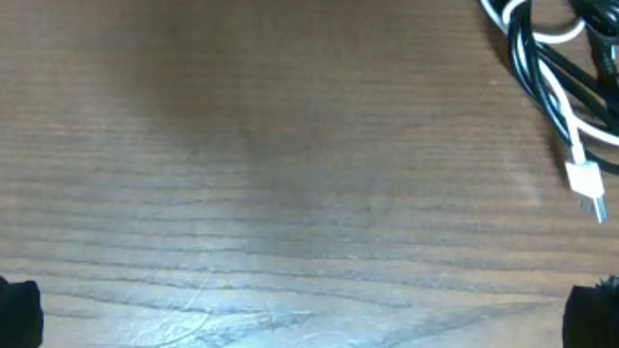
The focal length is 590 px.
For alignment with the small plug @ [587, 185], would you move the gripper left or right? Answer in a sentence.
Pretty sure it's right.
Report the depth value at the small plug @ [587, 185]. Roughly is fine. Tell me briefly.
Estimated at 23cm.
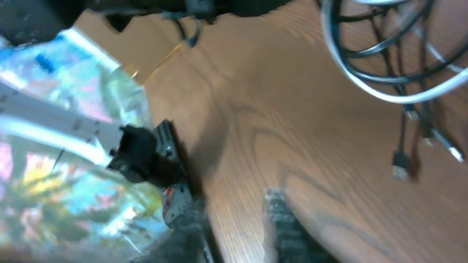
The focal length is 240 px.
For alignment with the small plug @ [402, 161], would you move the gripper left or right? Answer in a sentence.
Pretty sure it's right.
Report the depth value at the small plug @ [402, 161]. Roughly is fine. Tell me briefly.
Estimated at 30cm.
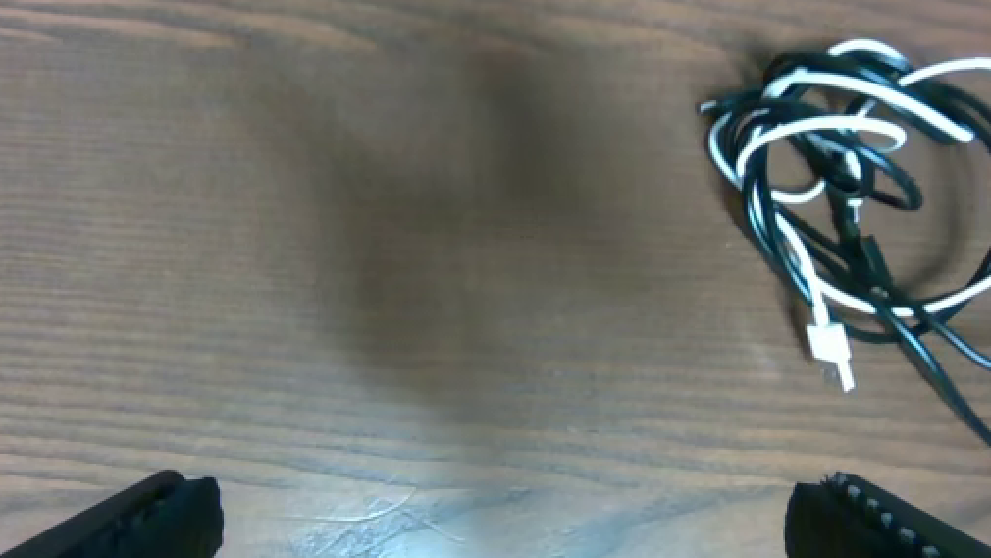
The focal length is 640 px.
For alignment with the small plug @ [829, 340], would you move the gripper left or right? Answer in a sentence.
Pretty sure it's right.
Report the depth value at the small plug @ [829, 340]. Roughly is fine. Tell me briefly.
Estimated at 23cm.
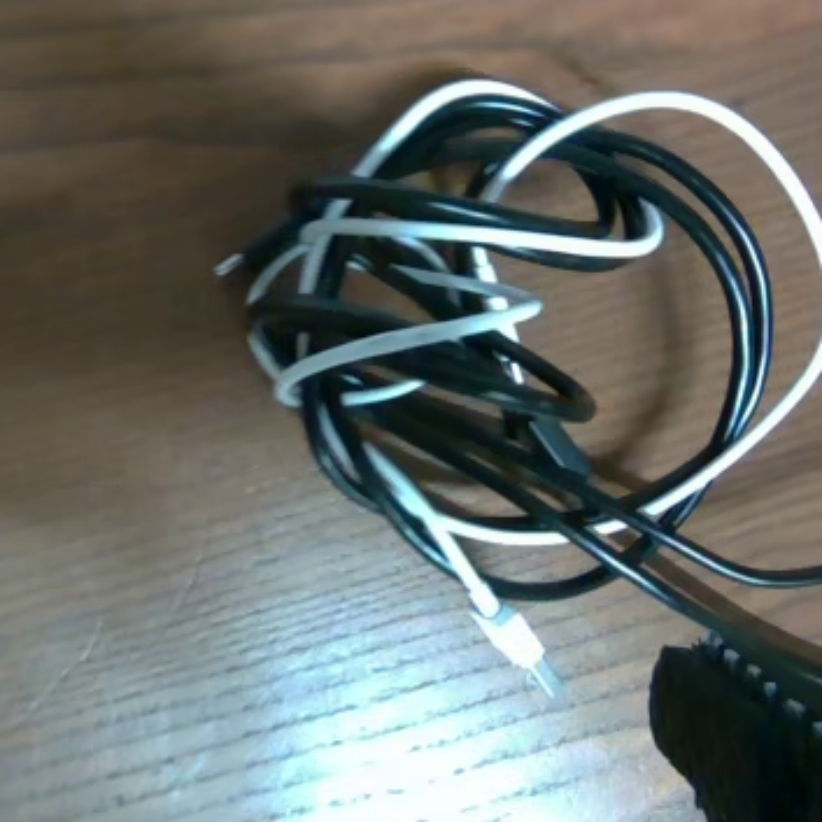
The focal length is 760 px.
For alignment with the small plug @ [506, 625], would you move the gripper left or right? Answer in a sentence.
Pretty sure it's right.
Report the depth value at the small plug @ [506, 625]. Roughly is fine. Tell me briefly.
Estimated at 16cm.
